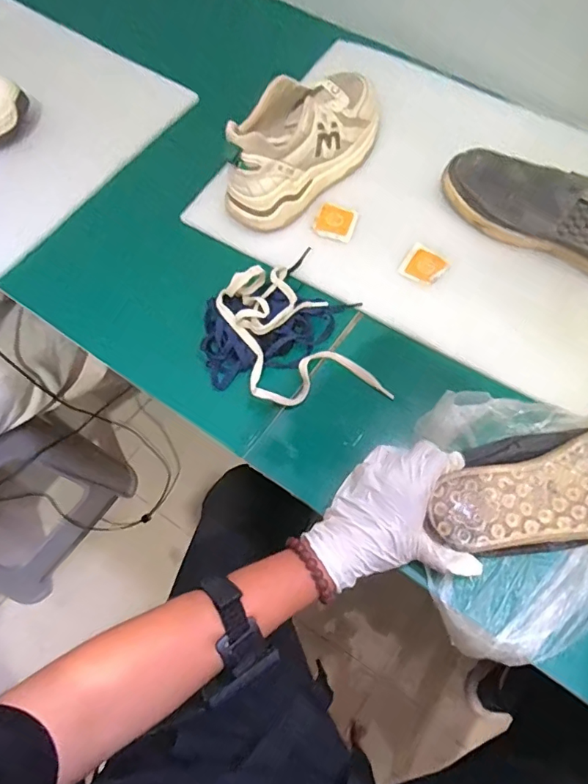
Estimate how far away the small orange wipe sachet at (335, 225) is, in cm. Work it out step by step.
Edges: (314, 217), (354, 230)
Physical size across the line of sight ≈ 4.9 cm
Size in the image = sqrt((354 - 314)^2 + (230 - 217)^2) = 42 px
Focal length ≈ 490 px
Distance from the camera = focal length * physical size / size in the image = 490 * 4.9 / 42 = 57.2 cm
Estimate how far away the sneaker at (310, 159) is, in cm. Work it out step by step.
Edges: (226, 206), (370, 85)
Physical size across the line of sight ≈ 21.8 cm
Size in the image = sqrt((370 - 226)^2 + (206 - 85)^2) = 188 px
Distance from the camera = focal length * physical size / size in the image = 490 * 21.8 / 188 = 56.8 cm
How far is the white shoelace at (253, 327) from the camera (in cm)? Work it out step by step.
Edges: (217, 296), (393, 398)
Physical size across the line of sight ≈ 21.3 cm
Size in the image = sqrt((393 - 217)^2 + (398 - 296)^2) = 203 px
Distance from the camera = focal length * physical size / size in the image = 490 * 21.3 / 203 = 51.4 cm
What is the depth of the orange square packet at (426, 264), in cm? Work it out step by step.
Edges: (405, 256), (440, 276)
Physical size across the line of sight ≈ 4.7 cm
Size in the image = sqrt((440 - 405)^2 + (276 - 256)^2) = 40 px
Distance from the camera = focal length * physical size / size in the image = 490 * 4.7 / 40 = 57.6 cm
